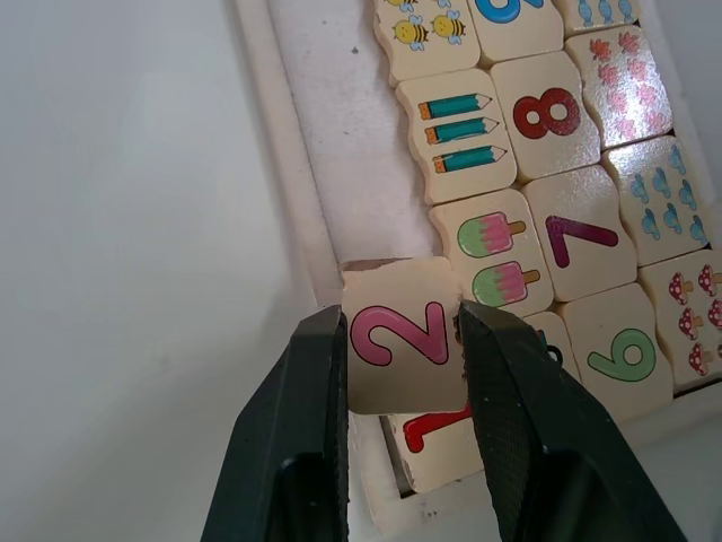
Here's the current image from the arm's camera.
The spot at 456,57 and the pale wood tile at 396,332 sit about 8 centimetres from each other.
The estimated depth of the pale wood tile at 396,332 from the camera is 10 centimetres.
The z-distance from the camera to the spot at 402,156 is 12 centimetres.
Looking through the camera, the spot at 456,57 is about 13 centimetres away.
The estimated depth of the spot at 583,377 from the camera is 12 centimetres.
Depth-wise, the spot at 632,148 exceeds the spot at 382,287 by 3 centimetres.
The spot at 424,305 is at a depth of 10 centimetres.
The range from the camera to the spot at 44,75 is 12 centimetres.
